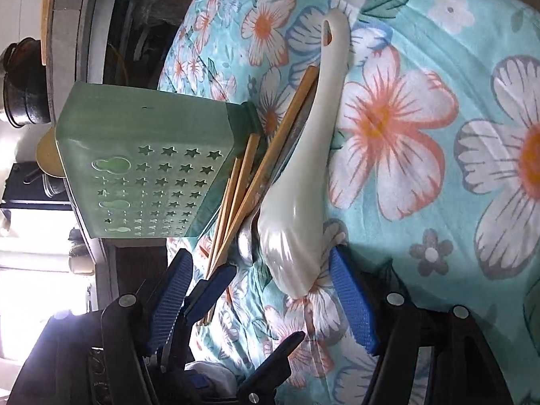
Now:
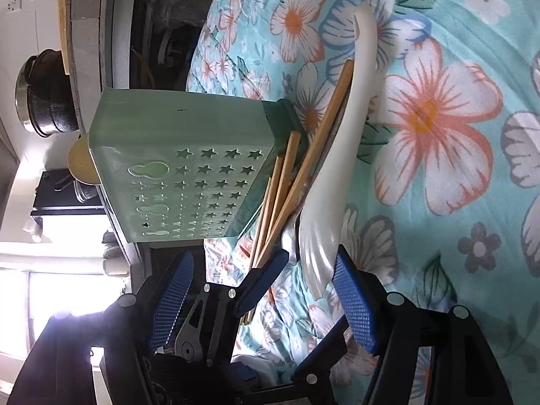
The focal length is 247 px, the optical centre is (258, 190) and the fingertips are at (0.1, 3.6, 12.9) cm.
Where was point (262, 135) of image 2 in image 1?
[222, 136]
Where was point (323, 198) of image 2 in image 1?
[289, 198]
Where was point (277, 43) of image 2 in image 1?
[246, 46]
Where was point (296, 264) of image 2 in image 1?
[252, 265]
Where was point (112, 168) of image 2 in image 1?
[78, 162]
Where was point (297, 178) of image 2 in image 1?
[253, 180]
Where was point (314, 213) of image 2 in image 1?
[280, 214]
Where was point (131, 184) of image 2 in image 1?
[94, 178]
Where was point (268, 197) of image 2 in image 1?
[226, 198]
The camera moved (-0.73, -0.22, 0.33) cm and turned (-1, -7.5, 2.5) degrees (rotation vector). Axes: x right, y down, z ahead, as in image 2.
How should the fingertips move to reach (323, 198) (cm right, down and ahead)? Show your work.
Match in image 1: (289, 198)
Lens distortion: too large to triangulate
Depth ≈ 11.6 cm
Right of the camera = (x - centre x) * depth / focal length = (323 - 258) * 11.6 / 247 = 3.1 cm
Down from the camera = (y - centre y) * depth / focal length = (198 - 190) * 11.6 / 247 = 0.4 cm
Offset = (right, down, depth) - fingertips = (3.1, 0.4, 11.6) - (0.1, 3.6, 12.9) = (3.0, -3.2, -1.3) cm
If I closed now, would that point be between the fingertips? no
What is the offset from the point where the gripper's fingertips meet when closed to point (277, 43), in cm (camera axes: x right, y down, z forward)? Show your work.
Match in image 1: (246, 46)
Lens distortion: too large to triangulate
Depth ≈ 17.4 cm
Right of the camera ≈ 1.6 cm
Down from the camera ≈ -11.9 cm
Offset = (right, down, depth) - fingertips = (1.6, -11.9, 17.4) - (0.1, 3.6, 12.9) = (1.5, -15.5, 4.5) cm
If I closed now, would that point be between the fingertips? no
